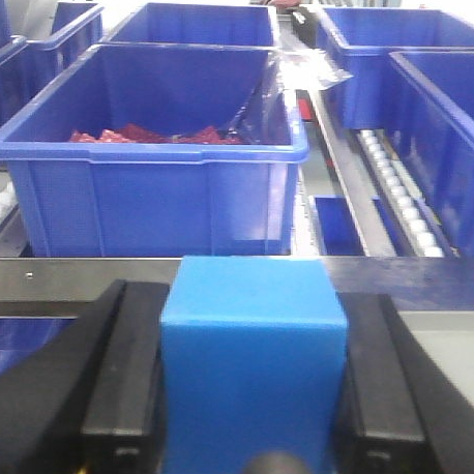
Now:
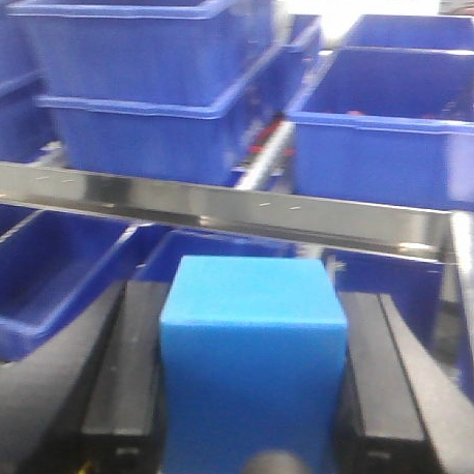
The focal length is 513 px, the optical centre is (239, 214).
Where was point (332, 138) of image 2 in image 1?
[64, 175]
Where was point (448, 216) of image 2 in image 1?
hidden
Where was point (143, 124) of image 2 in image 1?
out of view
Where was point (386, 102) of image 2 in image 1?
[169, 110]
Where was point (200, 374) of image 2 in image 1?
moved
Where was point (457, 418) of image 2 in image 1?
on the gripper
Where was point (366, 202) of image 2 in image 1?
[131, 256]
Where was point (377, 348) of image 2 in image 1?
moved
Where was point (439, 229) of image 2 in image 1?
hidden
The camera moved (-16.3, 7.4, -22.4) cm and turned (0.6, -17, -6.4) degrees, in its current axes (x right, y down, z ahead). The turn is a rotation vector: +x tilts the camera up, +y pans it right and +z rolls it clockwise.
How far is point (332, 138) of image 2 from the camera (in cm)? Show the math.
Same point in image 1: (64, 175)
Lens distortion: small
Without the rotation = (64, 175) rotated by (-0.6, 17, 6.4) degrees = (227, 172)
Disparity in x = 227 - 332 = -105 px
Pixels from centre = 227 - 239 = -12 px
Depth = (focal length × move right - pixels from centre × move ahead) / disparity = (513 × (-16.3) - (-12) × (-22.4)) / (-105) = (-8361.9 - 268.8) / (-105) = -8630.7 / (-105) = 82.2 cm
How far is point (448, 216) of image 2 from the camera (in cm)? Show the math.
Same point in image 1: hidden, so can't triangulate
Depth ≈ 79.6 cm
